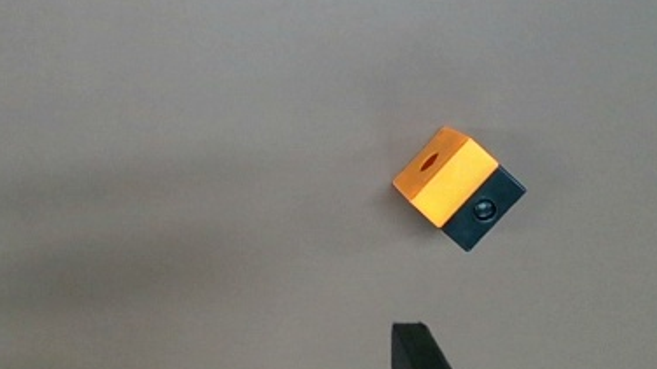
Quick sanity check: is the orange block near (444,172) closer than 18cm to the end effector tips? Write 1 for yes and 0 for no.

0

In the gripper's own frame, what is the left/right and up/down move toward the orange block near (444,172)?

18.0cm right, then 5.0cm down

